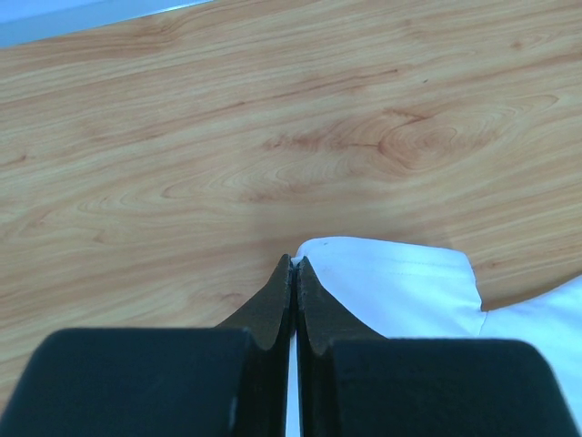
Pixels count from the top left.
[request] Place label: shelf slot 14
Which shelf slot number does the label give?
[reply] Slot 14
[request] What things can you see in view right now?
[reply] I can see my dark gripper, a pale cloth, a wood-grain surface and a light blue strip at the top left.
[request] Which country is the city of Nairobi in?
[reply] Kenya
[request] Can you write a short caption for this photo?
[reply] A dark gripper reaches over a pale, crumpled cloth on a wood-grain surface.
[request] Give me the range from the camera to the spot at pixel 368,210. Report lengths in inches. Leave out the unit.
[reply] 10.4
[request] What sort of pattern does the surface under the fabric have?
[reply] It has a brown wood-grain pattern with streaks and a darker knot-like mark.
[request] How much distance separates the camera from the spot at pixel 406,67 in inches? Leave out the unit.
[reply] 11.1
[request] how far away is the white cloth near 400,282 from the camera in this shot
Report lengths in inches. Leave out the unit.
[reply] 10.2
